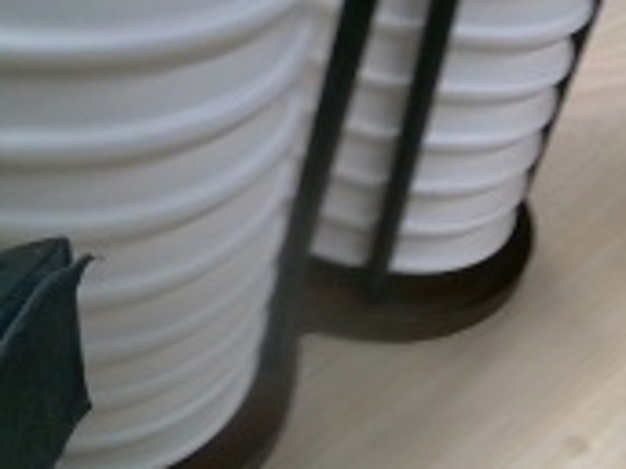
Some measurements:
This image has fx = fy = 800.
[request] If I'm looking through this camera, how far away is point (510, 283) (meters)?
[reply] 0.233m
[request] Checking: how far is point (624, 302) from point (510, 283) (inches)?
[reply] 1.7in
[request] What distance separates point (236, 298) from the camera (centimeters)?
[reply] 15.2cm
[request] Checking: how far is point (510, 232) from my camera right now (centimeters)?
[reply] 23.3cm
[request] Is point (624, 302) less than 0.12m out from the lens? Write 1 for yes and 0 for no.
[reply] 0
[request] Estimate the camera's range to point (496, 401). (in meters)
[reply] 0.213m
